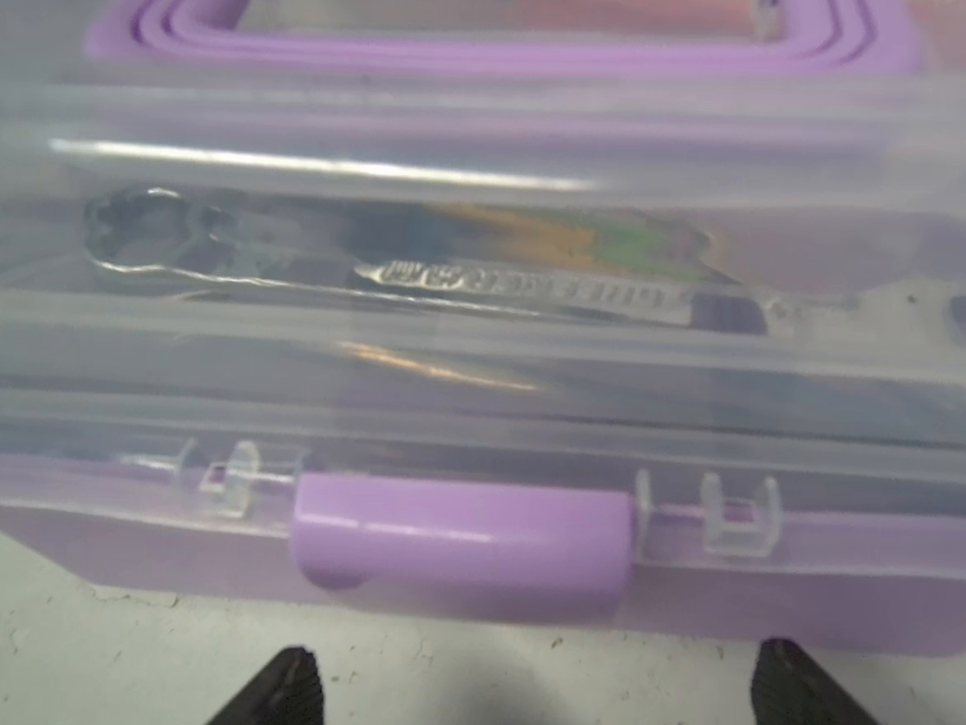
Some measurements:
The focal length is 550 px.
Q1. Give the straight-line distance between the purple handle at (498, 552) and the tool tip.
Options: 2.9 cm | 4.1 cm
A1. 2.9 cm

